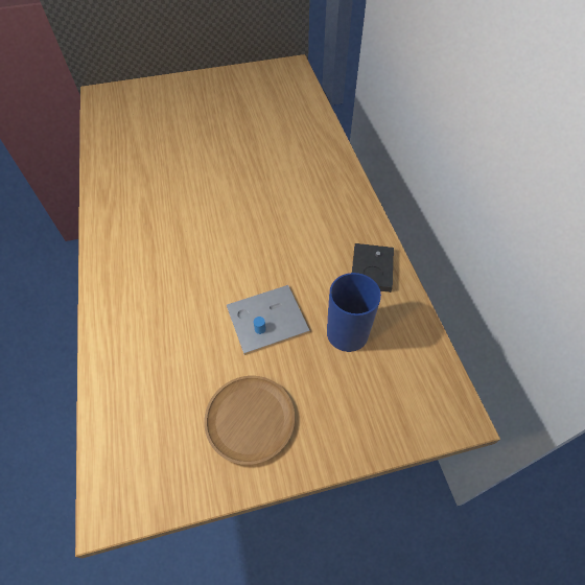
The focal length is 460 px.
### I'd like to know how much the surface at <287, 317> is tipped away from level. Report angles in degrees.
0°.

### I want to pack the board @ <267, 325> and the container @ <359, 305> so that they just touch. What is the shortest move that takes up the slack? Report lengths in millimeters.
32 mm.

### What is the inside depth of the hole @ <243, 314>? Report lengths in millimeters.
6 mm.

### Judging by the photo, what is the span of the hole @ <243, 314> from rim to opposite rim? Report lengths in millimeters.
22 mm.

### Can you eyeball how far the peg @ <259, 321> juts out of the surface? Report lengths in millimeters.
28 mm.

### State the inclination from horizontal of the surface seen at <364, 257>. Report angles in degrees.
0°.

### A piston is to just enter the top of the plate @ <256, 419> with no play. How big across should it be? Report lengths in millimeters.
141 mm.

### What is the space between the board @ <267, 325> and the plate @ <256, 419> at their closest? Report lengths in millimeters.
46 mm.

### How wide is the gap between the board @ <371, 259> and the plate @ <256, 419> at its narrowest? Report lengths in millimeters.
253 mm.

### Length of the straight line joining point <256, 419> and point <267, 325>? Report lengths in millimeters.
179 mm.

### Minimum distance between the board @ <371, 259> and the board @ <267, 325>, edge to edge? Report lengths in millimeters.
115 mm.

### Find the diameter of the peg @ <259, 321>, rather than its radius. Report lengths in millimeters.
21 mm.

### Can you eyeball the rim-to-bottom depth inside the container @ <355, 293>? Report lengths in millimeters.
125 mm.

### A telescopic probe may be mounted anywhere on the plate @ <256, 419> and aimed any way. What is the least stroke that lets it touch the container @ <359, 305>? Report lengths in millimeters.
126 mm.

